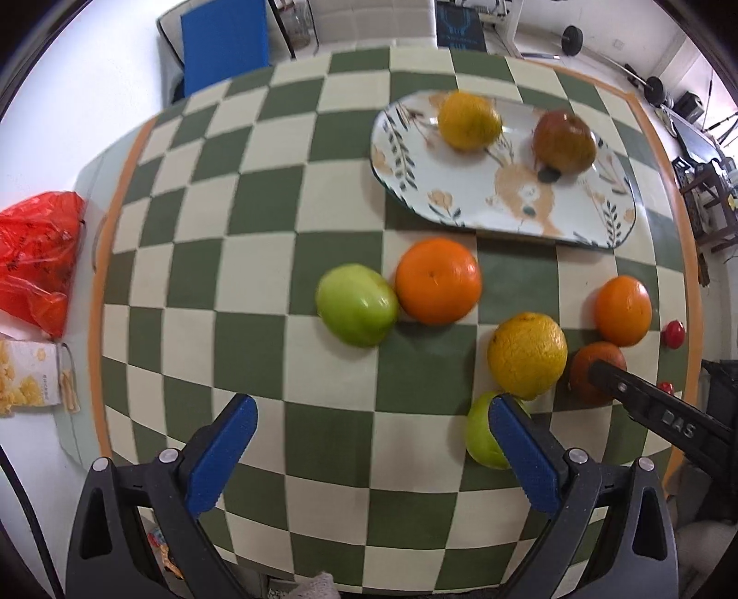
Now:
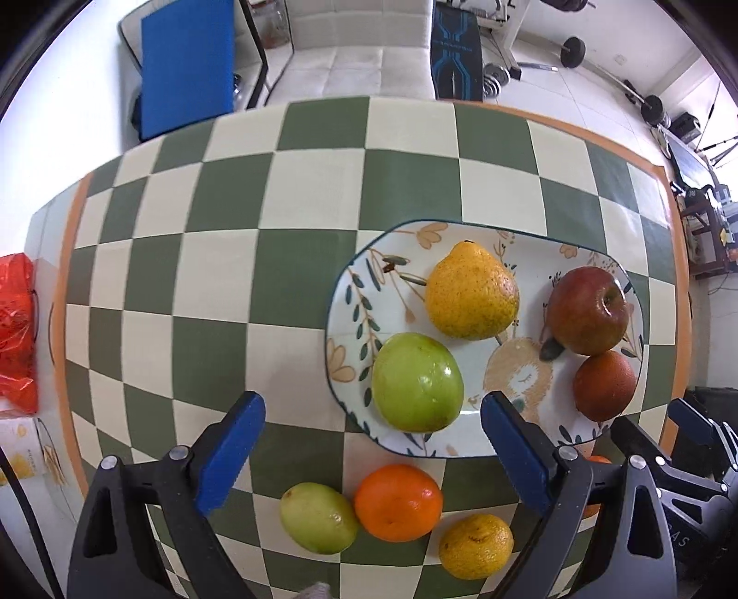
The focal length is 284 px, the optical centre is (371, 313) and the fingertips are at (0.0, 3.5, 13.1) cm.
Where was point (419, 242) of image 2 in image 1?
[431, 104]
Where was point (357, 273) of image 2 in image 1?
[390, 115]
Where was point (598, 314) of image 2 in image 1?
[566, 130]
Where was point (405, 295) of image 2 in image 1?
[424, 132]
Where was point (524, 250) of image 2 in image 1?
[506, 111]
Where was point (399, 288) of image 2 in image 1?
[419, 129]
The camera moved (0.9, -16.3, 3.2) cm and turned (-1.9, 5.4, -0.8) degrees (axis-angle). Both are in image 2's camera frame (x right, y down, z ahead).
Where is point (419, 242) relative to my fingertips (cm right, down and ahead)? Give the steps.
Match in image 1: (431, 104)
Lens distortion: too large to triangulate
Estimated depth ≈ 18.2 cm
Right of the camera ≈ 3.2 cm
Down from the camera ≈ -4.7 cm
From the fingertips = (right, down, depth) − fingertips = (3.2, -4.7, 18.2) − (0.0, 3.5, 13.1) = (3.2, -8.2, 5.1) cm
Between the fingers? no
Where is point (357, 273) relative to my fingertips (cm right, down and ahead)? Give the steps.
Match in image 1: (390, 115)
Lens distortion: too large to triangulate
Estimated depth ≈ 17.7 cm
Right of the camera = (x − centre x) × depth / focal length = (357 − 371) × 17.7 / 284 = -0.9 cm
Down from the camera = (y − centre y) × depth / focal length = (273 − 313) × 17.7 / 284 = -2.5 cm
From the fingertips = (right, down, depth) − fingertips = (-0.9, -2.5, 17.7) − (0.0, 3.5, 13.1) = (-0.9, -6.0, 4.6) cm
Between the fingers? no
